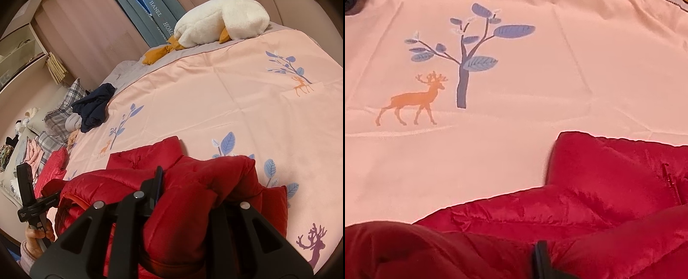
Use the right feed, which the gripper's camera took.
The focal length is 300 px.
Question: The spot at (x=571, y=128) — depth, in m? Leave out the unit.
Answer: 0.277

Question: Quick one: depth of the pink bedspread seen at (x=520, y=78), in m? Leave out the unit.
Answer: 0.316

Question: Range to the spot at (x=544, y=68), in m? Leave out the unit.
Answer: 0.337

Question: How much is the distance from the pink bedspread seen at (x=520, y=78) to the spot at (x=571, y=128), in m? Leave out the unit.
Answer: 0.081

Question: Guess how far the spot at (x=544, y=117) is from the lens. [m] Leave out the unit.
Answer: 0.280

Question: What's the camera's distance to the spot at (x=579, y=146), in m? Leave out the unit.
Answer: 0.215

Question: For the log: distance between the spot at (x=579, y=146) and the spot at (x=544, y=117), in m? Leave out the unit.
Answer: 0.072

Question: Which is at a greater distance from the camera, the spot at (x=644, y=186) or the spot at (x=445, y=259)?
Answer: spot at (x=644, y=186)

